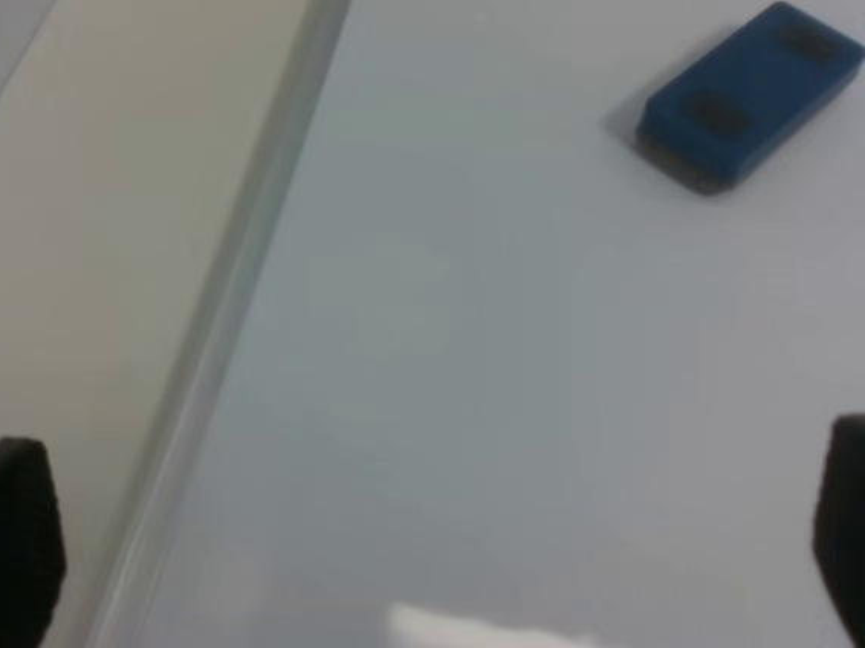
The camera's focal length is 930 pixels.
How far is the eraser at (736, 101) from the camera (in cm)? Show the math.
Physical size: about 10.6 cm
Endpoints: (661, 170), (823, 23)
Size in the image = sqrt((823 - 661)^2 + (170 - 23)^2) = 219 px
Distance = focal length * physical size / size in the image = 930 * 10.6 / 219 = 45.0 cm
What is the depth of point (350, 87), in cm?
49.8
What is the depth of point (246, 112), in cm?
49.6
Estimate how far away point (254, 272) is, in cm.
44.4
